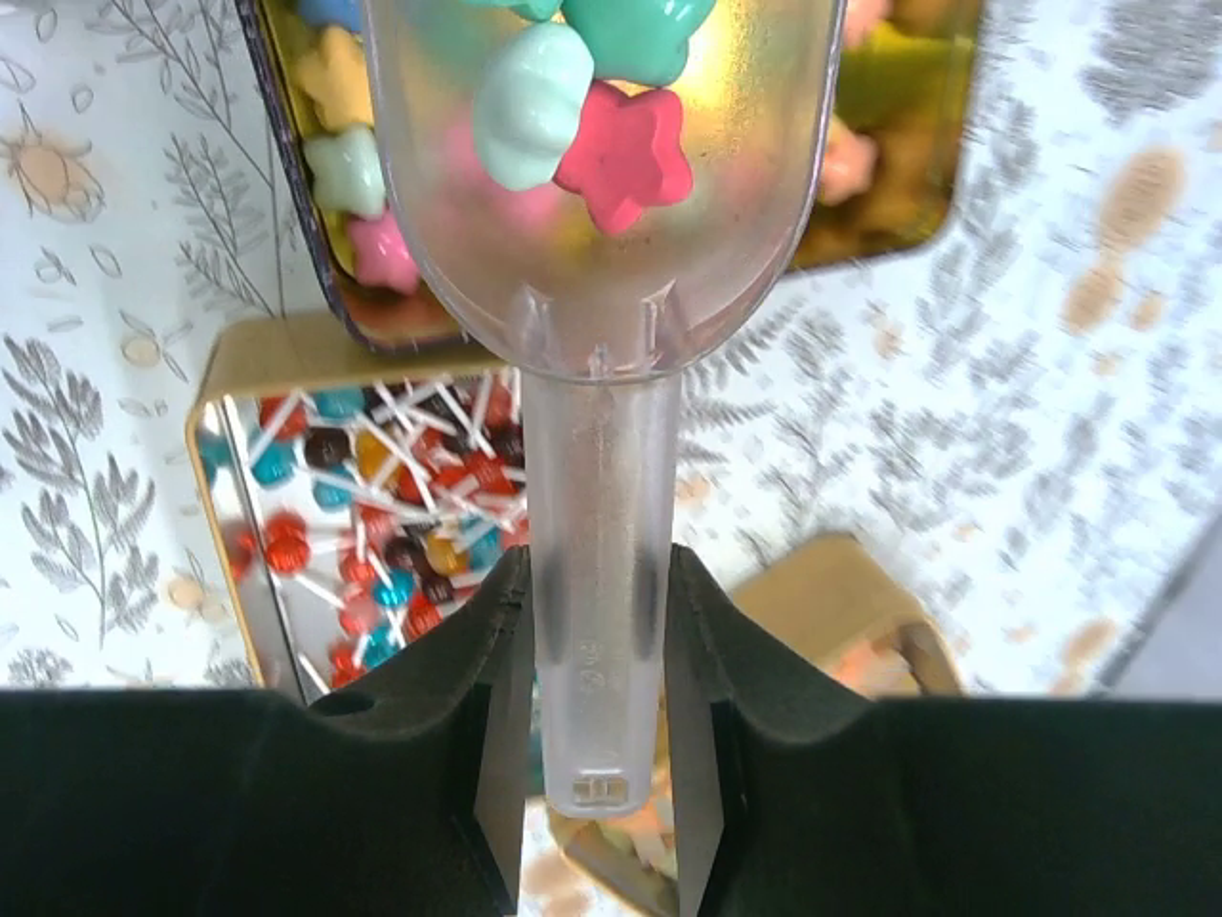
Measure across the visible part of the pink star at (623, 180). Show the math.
Actual size ≈ 1.7 cm
Edge pixels: (603, 230), (661, 89)
Size in pixels = √((661 − 603)² + (230 − 89)²) = 152 px
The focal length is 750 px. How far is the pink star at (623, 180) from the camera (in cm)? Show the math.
Distance from the camera = focal length × actual size / size in pixels = 750 × 1.7 / 152 = 8.4 cm
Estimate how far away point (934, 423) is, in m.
0.327
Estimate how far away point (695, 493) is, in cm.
30.4
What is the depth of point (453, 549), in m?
0.263
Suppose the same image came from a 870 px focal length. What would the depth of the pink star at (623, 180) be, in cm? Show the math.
Distance from the camera = focal length × actual size / size in pixels = 870 × 1.7 / 152 = 9.7 cm
